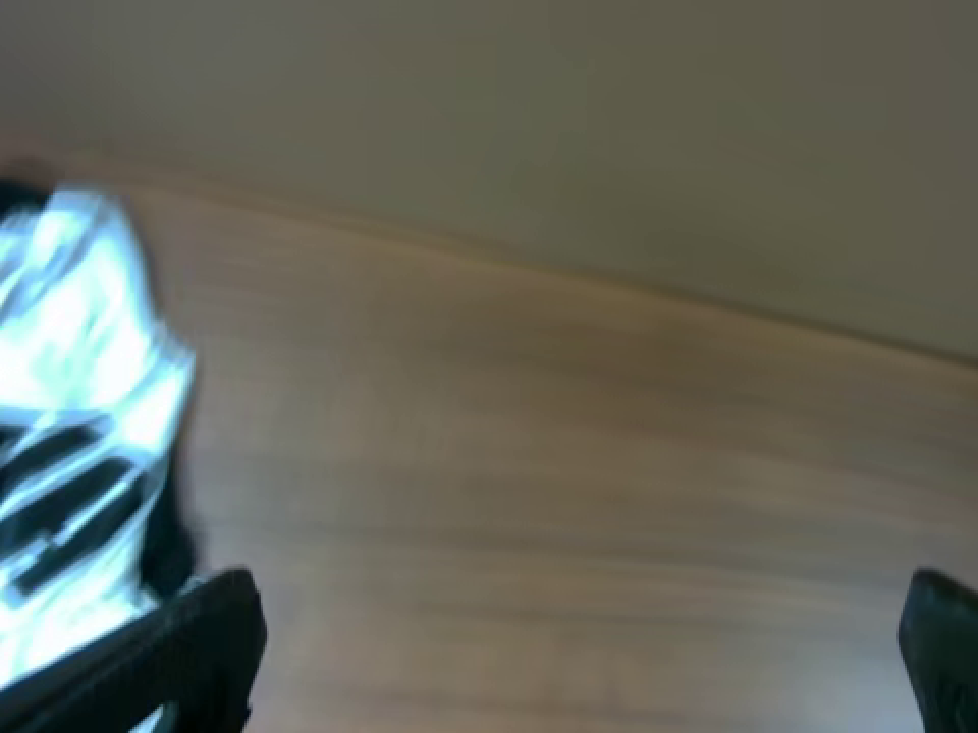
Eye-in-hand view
fingers to the cloth at pixel column 64, row 365 forward along the gripper's pointing direction: 277 millimeters
the cloth at pixel column 64, row 365 lateral position vs fingertips: 311 millimeters left
